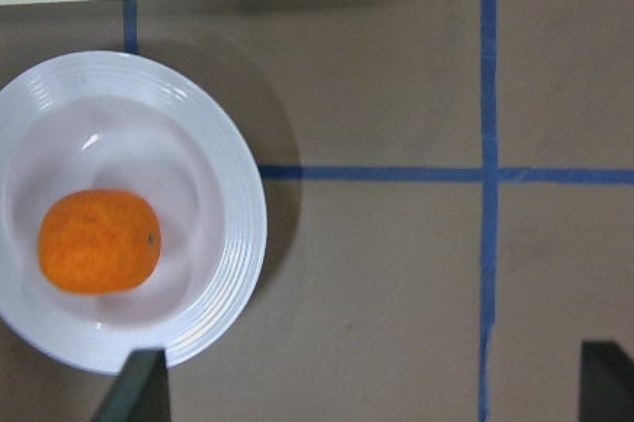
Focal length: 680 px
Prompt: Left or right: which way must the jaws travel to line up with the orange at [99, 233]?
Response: left

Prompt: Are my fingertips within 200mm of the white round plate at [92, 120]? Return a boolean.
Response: False

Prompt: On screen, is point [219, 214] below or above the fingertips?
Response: Above

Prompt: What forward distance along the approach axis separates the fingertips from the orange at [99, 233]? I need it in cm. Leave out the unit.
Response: 25.5

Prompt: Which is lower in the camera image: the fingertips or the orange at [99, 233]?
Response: The fingertips

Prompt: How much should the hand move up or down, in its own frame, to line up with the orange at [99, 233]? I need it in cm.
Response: down: 4.0

